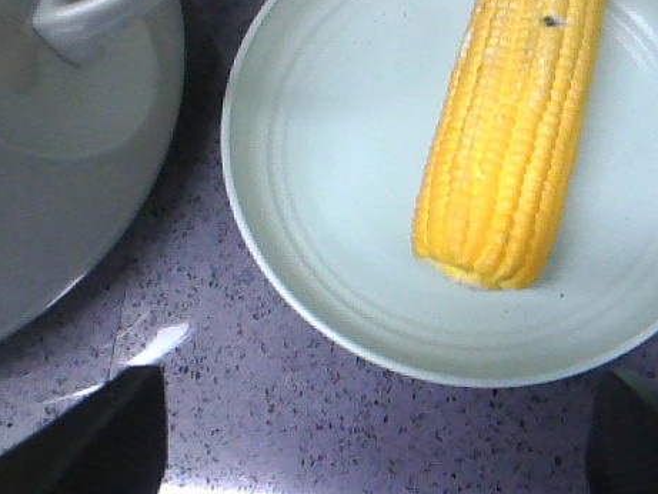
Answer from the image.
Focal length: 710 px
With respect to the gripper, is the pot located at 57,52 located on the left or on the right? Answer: Left.
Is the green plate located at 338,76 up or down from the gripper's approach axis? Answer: Up.
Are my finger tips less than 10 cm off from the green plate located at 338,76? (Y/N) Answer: N.
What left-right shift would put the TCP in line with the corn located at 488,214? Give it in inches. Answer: 1.4 in to the right.
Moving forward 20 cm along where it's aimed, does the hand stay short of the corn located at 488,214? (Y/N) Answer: N.
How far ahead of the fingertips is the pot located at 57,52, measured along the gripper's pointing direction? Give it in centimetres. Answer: Around 9.1 cm.
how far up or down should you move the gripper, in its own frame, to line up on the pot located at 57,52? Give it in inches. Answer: 2.0 in up.
